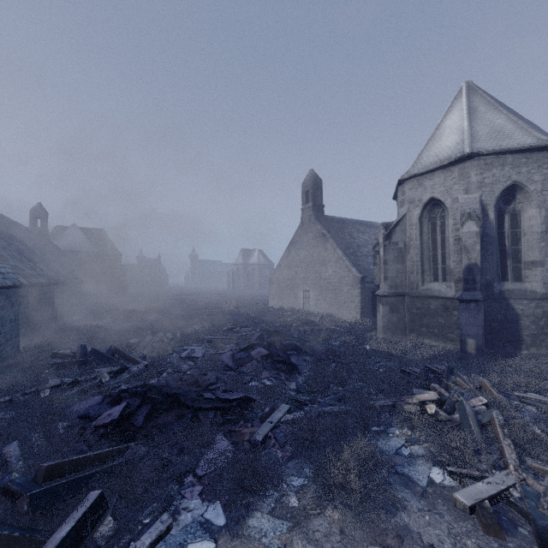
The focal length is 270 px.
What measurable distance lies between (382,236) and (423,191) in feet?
8.11

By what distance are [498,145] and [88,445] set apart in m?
14.8

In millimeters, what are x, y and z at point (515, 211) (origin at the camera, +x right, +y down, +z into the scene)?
(9070, -2328, 10273)

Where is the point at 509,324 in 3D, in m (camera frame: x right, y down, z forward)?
(8.43, 1.82, 9.80)

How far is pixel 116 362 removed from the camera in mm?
8586

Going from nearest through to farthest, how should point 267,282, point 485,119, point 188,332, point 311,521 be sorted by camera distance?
point 311,521
point 485,119
point 188,332
point 267,282

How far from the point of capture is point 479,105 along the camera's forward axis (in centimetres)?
1179

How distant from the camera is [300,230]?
25922 millimetres

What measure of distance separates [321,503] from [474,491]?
203 centimetres

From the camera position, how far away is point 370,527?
3.15 m

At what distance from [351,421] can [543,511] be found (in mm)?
2606

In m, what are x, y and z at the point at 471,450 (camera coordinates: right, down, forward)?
(3.11, 2.78, 4.31)

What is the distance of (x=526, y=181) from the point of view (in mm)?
9797

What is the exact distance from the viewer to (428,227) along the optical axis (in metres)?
11.9

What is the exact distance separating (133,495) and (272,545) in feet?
6.13

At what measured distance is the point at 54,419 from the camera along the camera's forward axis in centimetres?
497

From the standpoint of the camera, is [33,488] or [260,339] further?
[260,339]

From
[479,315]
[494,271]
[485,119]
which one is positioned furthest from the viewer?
[485,119]

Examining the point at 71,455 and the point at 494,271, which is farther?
the point at 494,271

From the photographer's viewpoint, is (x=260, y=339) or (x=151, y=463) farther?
(x=260, y=339)

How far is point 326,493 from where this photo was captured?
3670 mm

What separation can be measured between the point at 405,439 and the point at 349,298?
15034mm

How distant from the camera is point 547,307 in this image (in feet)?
31.4
